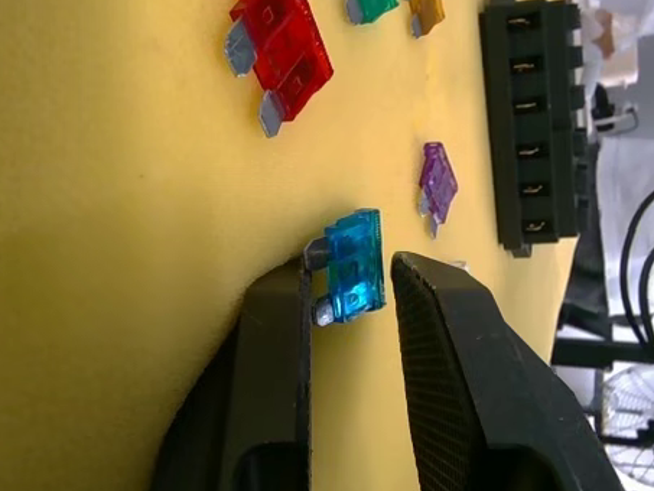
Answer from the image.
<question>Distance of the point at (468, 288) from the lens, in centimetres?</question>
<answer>I'd say 8.2 cm.</answer>
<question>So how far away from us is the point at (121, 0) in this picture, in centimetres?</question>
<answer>6.1 cm, roughly.</answer>
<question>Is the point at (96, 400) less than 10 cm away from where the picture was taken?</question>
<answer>yes</answer>
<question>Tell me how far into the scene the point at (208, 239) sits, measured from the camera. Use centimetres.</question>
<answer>I'd say 7.3 cm.</answer>
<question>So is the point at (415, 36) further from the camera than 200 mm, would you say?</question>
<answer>no</answer>
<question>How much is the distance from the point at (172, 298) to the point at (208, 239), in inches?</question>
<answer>Roughly 0.4 in in a straight line.</answer>
